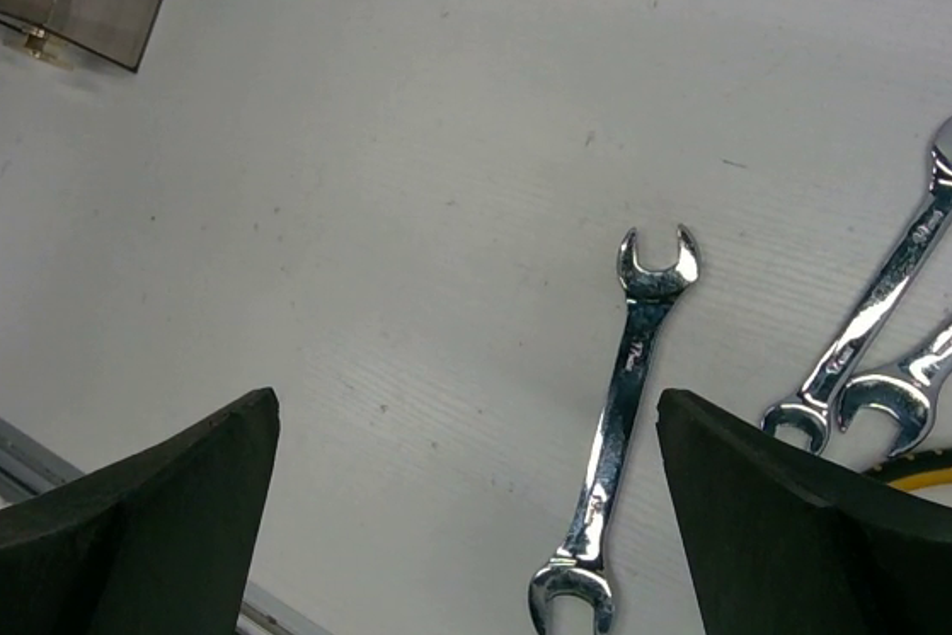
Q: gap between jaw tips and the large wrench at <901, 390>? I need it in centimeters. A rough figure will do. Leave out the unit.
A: 19
